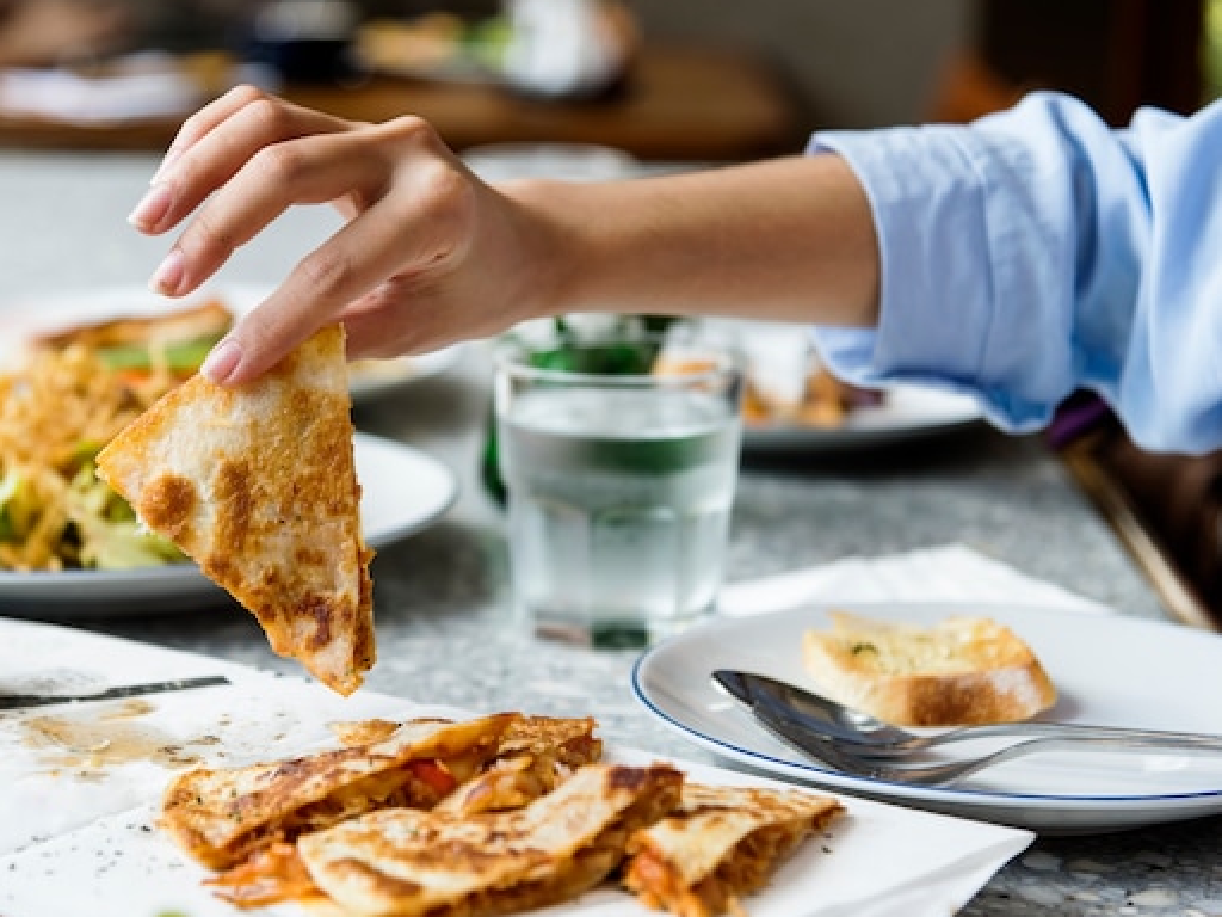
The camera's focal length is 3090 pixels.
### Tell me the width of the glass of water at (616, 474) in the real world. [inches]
3.1 inches

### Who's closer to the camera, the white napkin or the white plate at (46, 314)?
the white napkin

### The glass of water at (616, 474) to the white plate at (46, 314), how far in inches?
20.4 inches

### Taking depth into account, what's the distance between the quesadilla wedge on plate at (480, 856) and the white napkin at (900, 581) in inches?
13.8 inches

